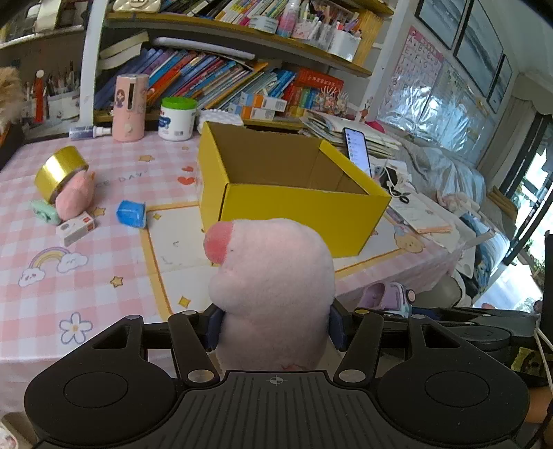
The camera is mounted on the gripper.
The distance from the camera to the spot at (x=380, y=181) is 73.2 centimeters.
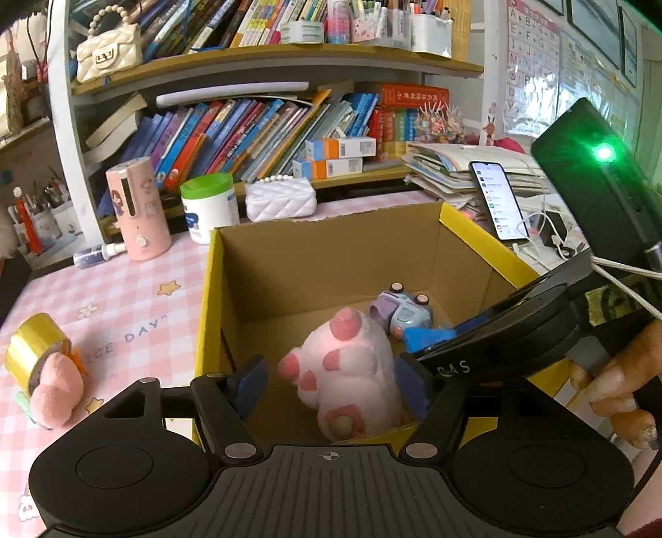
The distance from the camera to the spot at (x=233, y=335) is 26.4 centimeters.
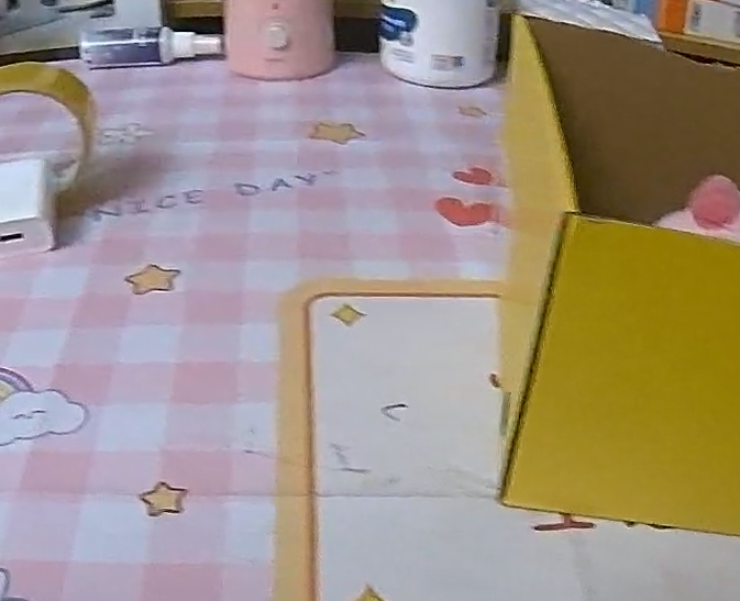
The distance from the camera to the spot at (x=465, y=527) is 28.3 centimeters.
